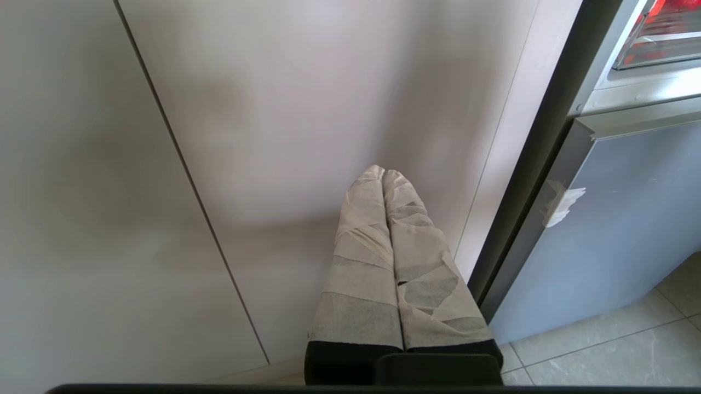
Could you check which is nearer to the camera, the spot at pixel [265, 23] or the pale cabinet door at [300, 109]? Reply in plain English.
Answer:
The spot at pixel [265, 23] is closer to the camera.
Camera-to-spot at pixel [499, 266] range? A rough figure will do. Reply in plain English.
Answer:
802 millimeters, roughly.
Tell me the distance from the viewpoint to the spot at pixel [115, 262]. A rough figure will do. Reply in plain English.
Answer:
The depth is 511 millimeters.
